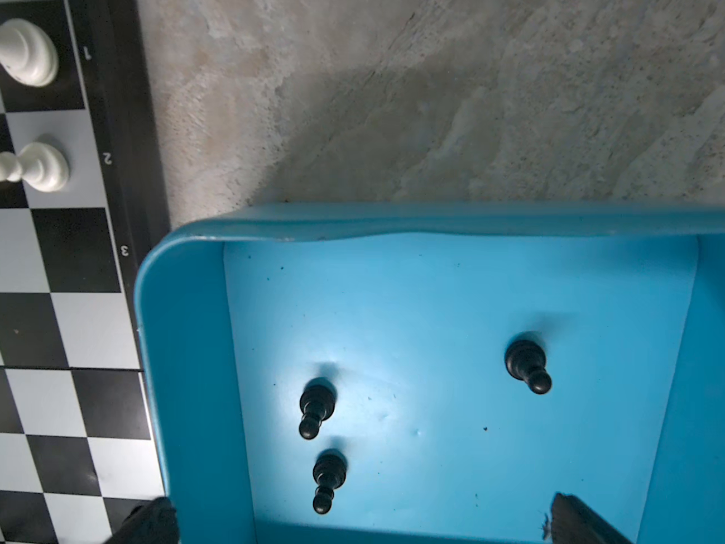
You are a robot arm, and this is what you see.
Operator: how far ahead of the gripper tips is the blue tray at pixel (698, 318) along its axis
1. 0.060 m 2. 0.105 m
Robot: 1. 0.060 m
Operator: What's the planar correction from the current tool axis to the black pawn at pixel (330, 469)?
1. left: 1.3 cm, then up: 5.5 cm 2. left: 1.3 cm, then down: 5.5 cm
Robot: 2. left: 1.3 cm, then down: 5.5 cm
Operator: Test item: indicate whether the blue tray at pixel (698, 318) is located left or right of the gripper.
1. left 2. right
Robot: 2. right
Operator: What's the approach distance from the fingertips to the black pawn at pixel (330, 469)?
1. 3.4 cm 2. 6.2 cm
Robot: 2. 6.2 cm
